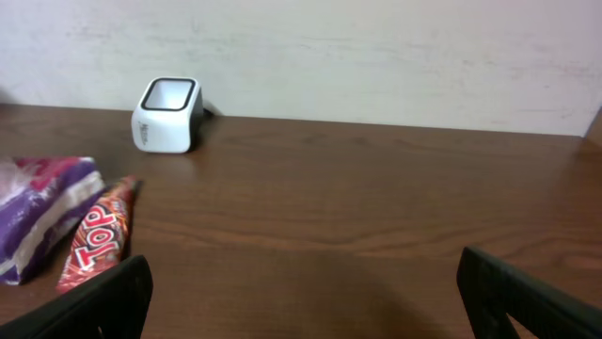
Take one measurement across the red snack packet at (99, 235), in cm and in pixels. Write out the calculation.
Real size ≈ 5.0 cm
Edges: (78, 228), (123, 244)
Size in pixels = √((123 − 78)² + (244 − 228)²) = 48 px
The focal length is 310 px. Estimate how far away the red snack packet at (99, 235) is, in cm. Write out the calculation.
Depth = focal length × real size ÷ size in pixels = 310 × 5.0 ÷ 48 = 32.3 cm
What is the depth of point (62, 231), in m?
0.299
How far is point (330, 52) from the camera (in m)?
0.546
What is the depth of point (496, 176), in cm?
46.2
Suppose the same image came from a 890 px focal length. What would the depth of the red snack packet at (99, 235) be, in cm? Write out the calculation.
Depth = focal length × real size ÷ size in pixels = 890 × 5.0 ÷ 48 = 92.7 cm
